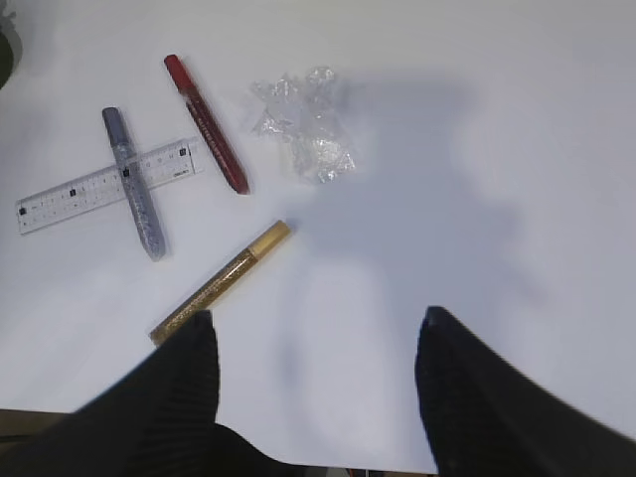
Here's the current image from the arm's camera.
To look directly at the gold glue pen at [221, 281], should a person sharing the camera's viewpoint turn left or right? Left.
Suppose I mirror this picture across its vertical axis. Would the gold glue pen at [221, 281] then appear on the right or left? Right.
